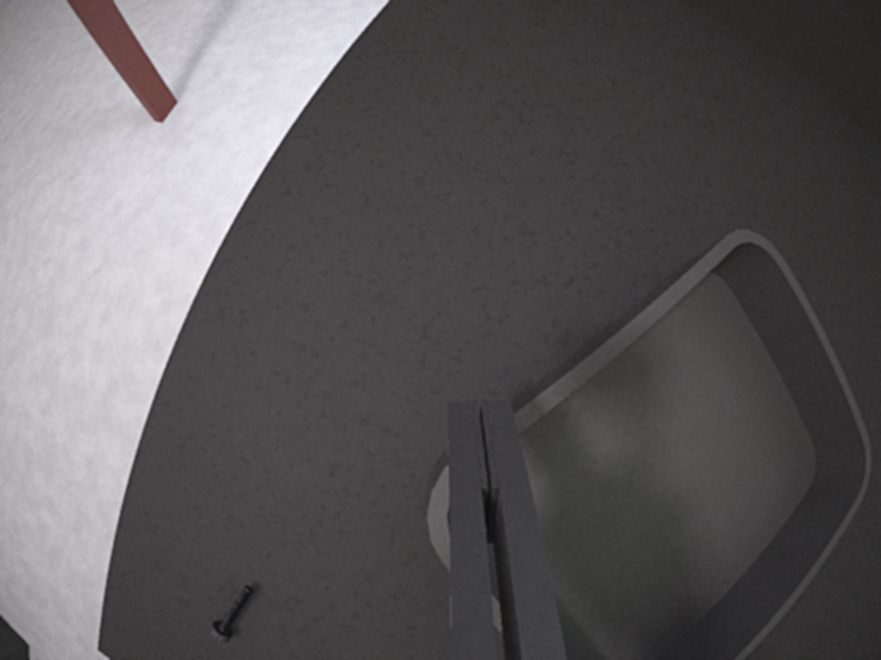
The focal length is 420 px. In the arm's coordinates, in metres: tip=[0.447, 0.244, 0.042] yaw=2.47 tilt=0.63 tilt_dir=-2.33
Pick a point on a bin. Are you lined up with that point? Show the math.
Bin: pixel (687, 464)
Going straight down, the gripper lands at: (455, 424)
Gap right in the picture ~ 0.144 m
Gap up in the picture ~ -0.034 m
Picture right, in the arm's axes = (cos(yaw), sin(yaw)) = (cos(2.47), sin(2.47)) = (-0.783, 0.622)
Picture up, in the arm's axes = (-sin(yaw), cos(yaw)) = (-0.622, -0.783)
Move = gap right * picture right + gap up * picture up = 0.144 * (-0.783, 0.622) + (-0.034) * (-0.622, -0.783) = (-0.092, 0.116) m
Goal = tip + move = (0.447, 0.244) + (-0.092, 0.116) = (0.355, 0.360) m
Length of the move = sqrt((-0.092)**2 + 0.116**2) = 0.148 m
Lined up (within 0.02 m)? 0.148 >= 0.02, so no
